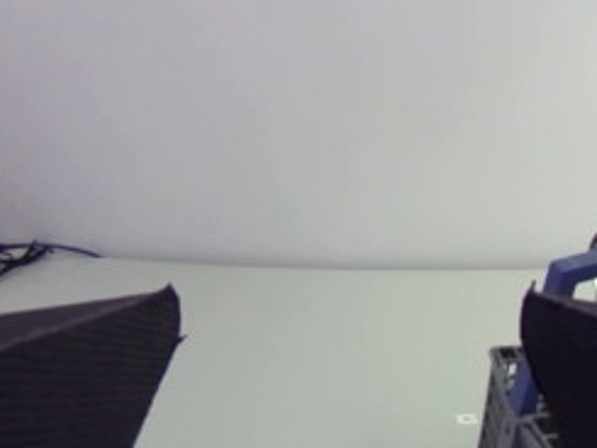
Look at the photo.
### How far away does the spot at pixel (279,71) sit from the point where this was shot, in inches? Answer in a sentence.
The spot at pixel (279,71) has a depth from the camera of 29.2 inches.

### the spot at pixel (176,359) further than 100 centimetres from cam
no

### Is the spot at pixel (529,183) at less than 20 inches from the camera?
no

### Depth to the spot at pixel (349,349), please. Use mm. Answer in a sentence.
The distance from the camera to the spot at pixel (349,349) is 589 millimetres.

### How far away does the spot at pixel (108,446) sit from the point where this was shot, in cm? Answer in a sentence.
Seen from the camera, the spot at pixel (108,446) lies at a depth of 7.8 centimetres.

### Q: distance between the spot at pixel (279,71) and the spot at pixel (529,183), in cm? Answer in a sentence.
The 3D distance between the spot at pixel (279,71) and the spot at pixel (529,183) comes to 40.8 centimetres.

